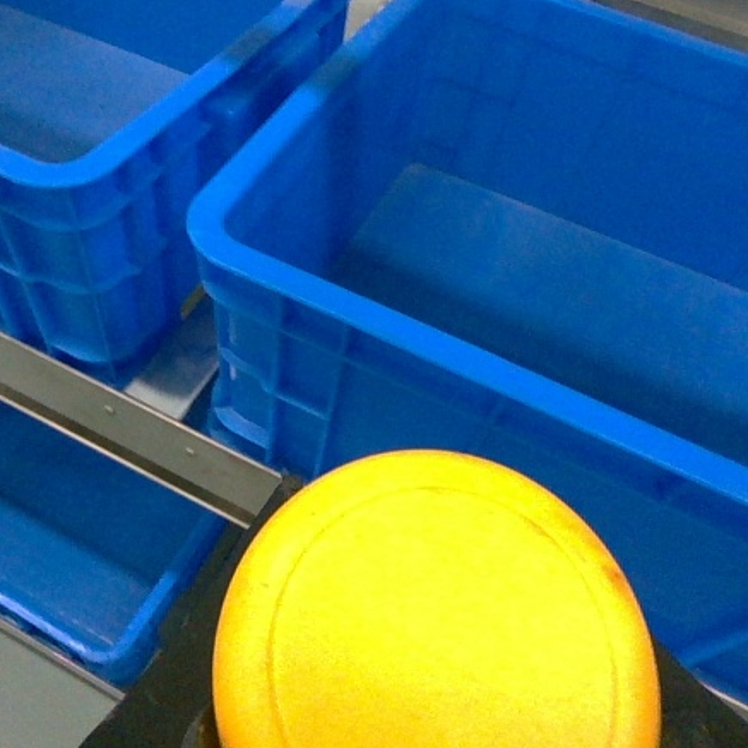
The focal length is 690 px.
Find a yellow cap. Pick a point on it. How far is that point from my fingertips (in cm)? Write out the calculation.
Where the fingertips would meet: pixel (387, 505), depth ≈ 10.1 cm
Yellow cap: pixel (437, 603), depth ≈ 6.2 cm
Ahead = object depth − fingertip depth = 6.2 − 10.1 = -3.9 cm
Right of the fingertips ≈ 0.1 cm
Down from the fingertips ≈ 0.0 cm
Straight-line distance = √(ahead² + right² + down²) = √((-3.9)² + 0.1² + 0.0²) = 3.9 cm
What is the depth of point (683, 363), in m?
0.485
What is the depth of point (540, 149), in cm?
52.1
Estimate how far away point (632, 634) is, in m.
0.063
